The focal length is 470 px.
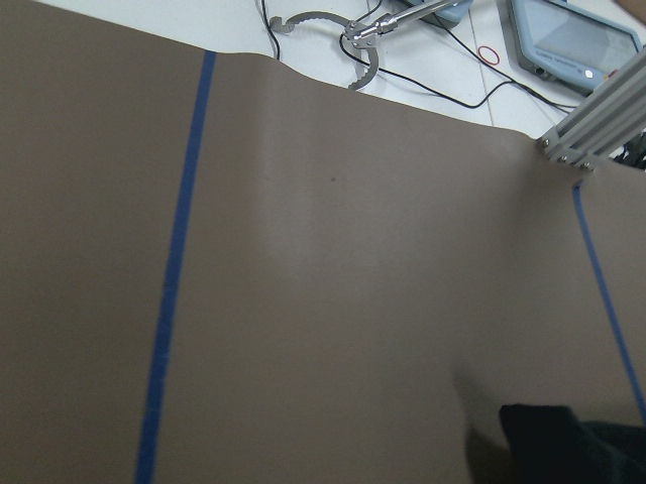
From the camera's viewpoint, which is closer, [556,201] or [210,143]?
[210,143]

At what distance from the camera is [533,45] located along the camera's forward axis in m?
0.78

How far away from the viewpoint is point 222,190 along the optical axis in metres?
0.37

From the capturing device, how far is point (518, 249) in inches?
17.35

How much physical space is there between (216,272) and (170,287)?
0.03m

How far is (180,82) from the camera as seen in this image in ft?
1.33

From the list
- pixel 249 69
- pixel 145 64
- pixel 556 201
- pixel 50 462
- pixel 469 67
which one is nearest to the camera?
pixel 50 462

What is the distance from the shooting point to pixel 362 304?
364mm

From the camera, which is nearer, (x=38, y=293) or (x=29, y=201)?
(x=38, y=293)

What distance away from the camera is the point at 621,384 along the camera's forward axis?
0.41 m

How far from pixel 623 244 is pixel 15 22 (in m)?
0.61

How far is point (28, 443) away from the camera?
258 mm

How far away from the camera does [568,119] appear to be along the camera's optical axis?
49.2 centimetres

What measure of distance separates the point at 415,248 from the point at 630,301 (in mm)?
230

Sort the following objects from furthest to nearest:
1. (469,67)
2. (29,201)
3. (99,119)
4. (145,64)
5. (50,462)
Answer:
(469,67) → (145,64) → (99,119) → (29,201) → (50,462)

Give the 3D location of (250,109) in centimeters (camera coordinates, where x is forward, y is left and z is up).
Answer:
(41.8, 6.5, 12.1)

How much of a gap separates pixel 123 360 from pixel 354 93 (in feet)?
1.07

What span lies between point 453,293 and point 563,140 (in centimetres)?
23.1

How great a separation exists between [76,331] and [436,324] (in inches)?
10.20

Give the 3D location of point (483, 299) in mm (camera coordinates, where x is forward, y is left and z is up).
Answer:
(402, -137, -47)

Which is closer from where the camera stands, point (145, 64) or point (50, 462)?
point (50, 462)

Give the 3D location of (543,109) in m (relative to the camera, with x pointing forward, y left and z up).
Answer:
(0.753, -0.353, 0.218)

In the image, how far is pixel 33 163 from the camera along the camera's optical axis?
0.33 m
